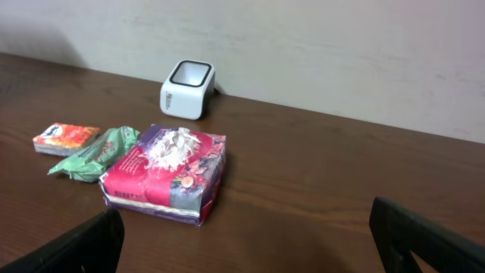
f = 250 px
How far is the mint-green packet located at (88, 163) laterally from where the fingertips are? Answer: 19.2 cm left
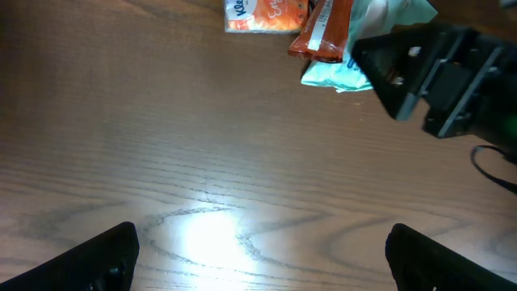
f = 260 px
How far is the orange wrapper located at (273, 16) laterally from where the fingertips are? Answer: 1.1 cm right
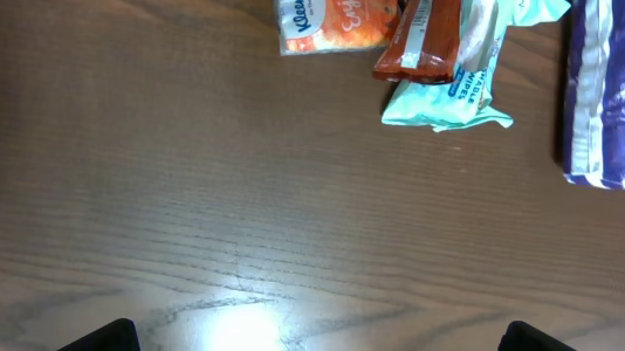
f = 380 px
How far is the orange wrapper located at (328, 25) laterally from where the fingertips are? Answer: 0.7 cm right
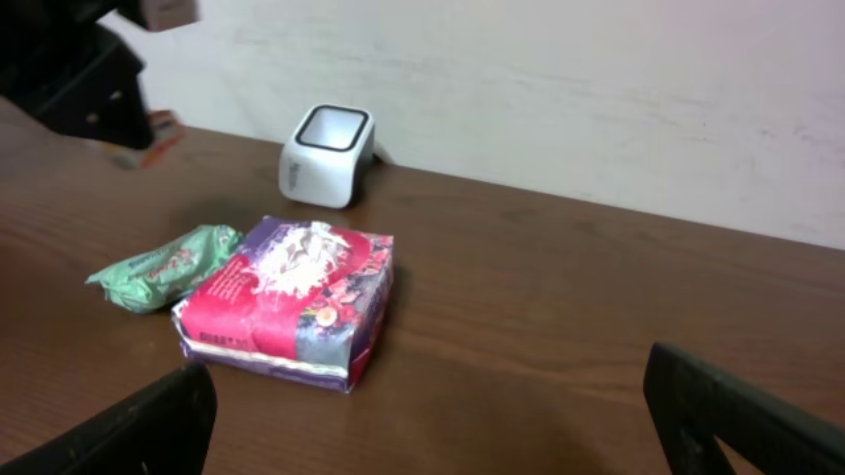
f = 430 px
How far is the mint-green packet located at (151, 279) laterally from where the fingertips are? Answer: 19.5 cm left
